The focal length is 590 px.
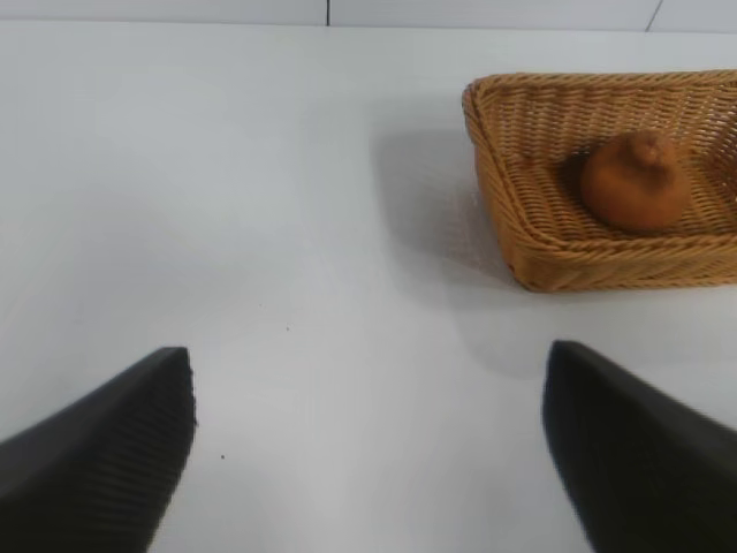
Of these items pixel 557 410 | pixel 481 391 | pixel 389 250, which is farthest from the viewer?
pixel 389 250

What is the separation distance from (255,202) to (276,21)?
28.3 centimetres

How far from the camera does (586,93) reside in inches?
19.33

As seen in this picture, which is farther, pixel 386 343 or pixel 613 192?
pixel 613 192

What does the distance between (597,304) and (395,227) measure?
0.531ft

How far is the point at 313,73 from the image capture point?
1.996 ft

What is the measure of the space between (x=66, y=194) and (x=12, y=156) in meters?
0.07

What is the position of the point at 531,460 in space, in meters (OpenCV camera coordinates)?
(0.092, 0.118, 0.353)

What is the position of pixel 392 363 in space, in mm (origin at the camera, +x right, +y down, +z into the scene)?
(11, 67, 390)

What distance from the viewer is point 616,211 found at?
46.8cm

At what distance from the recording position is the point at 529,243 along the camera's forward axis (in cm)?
36.6

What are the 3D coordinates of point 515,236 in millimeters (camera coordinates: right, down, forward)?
(88, -15, 376)

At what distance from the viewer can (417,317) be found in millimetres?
416

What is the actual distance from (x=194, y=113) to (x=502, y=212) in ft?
1.03

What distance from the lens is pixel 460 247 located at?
1.527 feet

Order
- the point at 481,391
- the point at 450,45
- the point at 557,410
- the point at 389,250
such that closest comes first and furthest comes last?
1. the point at 557,410
2. the point at 481,391
3. the point at 389,250
4. the point at 450,45

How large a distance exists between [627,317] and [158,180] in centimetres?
37.8

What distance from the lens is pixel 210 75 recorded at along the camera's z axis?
590 mm

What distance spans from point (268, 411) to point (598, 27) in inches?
23.86

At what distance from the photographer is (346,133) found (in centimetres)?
55.1

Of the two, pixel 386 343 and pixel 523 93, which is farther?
pixel 523 93

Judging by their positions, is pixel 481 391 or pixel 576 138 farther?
pixel 576 138

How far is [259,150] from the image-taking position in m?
0.53
